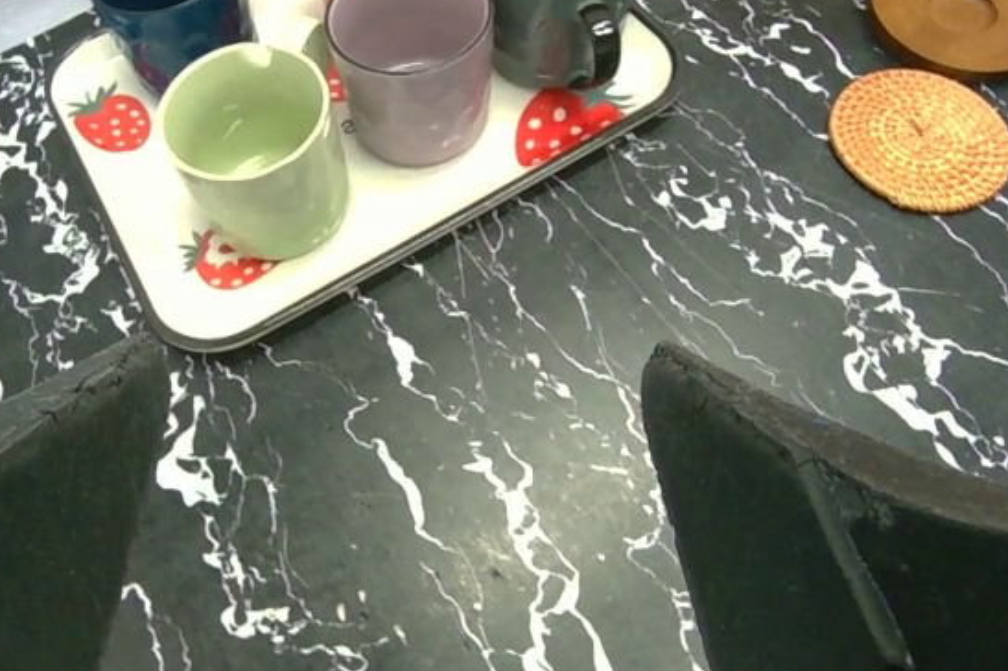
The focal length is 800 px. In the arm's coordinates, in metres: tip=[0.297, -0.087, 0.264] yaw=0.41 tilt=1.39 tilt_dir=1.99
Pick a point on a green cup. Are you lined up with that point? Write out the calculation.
Green cup: pixel (253, 135)
Going straight down, the gripper lands at: (444, 568)
Gap right in the image ≈ -0.101 m
Gap up in the image ≈ 0.220 m
Image right, in the arm's axes = (cos(yaw), sin(yaw)) = (cos(0.41), sin(0.41)) = (0.917, 0.399)
Image up, in the arm's axes = (-sin(yaw), cos(yaw)) = (-0.399, 0.917)
Move = gap right * image right + gap up * image up = -0.101 * (0.917, 0.399) + 0.220 * (-0.399, 0.917) = (-0.180, 0.161) m
New position = tip + move = (0.297, -0.087) + (-0.180, 0.161) = (0.117, 0.074) m
Distance to move = sqrt((-0.180)^2 + 0.161^2) = 0.241 m
Lined up (within 0.02 m)? 0.241 >= 0.02, so no
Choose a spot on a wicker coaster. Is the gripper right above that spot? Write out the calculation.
Wicker coaster: pixel (920, 135)
Going straight down, the gripper lands at: (444, 568)
Gap right in the image ≈ 0.279 m
Gap up in the image ≈ 0.230 m
Image right, in the arm's axes = (cos(yaw), sin(yaw)) = (cos(0.41), sin(0.41)) = (0.917, 0.399)
Image up, in the arm's axes = (-sin(yaw), cos(yaw)) = (-0.399, 0.917)
Move = gap right * image right + gap up * image up = 0.279 * (0.917, 0.399) + 0.230 * (-0.399, 0.917) = (0.164, 0.322) m
New position = tip + move = (0.297, -0.087) + (0.164, 0.322) = (0.461, 0.235) m
Distance to move = sqrt(0.164^2 + 0.322^2) = 0.361 m
Lined up (within 0.02 m)? 0.361 >= 0.02, so no
